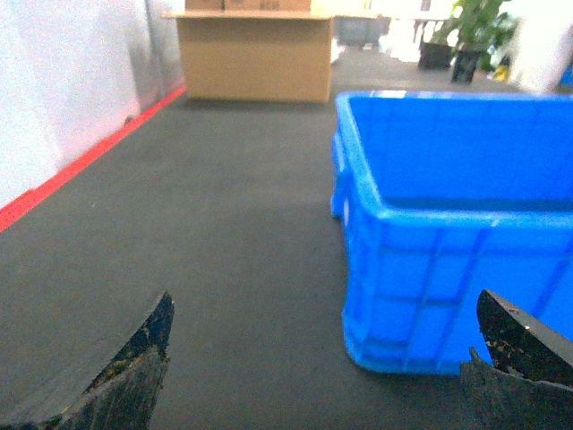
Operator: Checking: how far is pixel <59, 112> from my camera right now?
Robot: 28.4 inches.
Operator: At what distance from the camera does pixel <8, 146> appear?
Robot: 23.7 inches.
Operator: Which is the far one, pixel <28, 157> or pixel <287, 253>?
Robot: Pixel <28, 157>.
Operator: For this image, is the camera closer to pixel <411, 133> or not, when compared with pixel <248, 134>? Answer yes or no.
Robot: Yes.
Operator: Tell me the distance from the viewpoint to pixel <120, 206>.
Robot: 23.2 inches.
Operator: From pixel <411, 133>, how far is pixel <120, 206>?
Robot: 18.5 inches.
